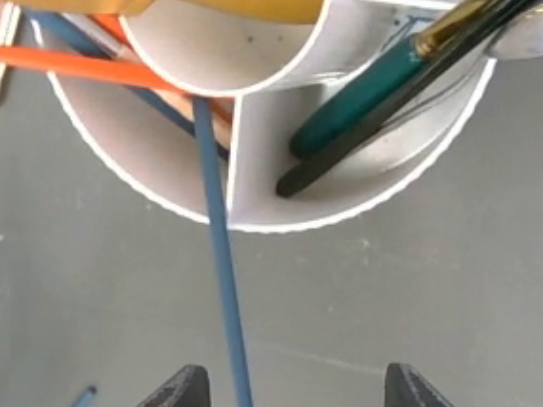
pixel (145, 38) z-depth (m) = 0.213
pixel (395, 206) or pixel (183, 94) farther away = pixel (395, 206)
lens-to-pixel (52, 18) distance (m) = 0.244
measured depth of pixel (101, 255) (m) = 0.370
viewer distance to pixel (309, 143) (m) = 0.271
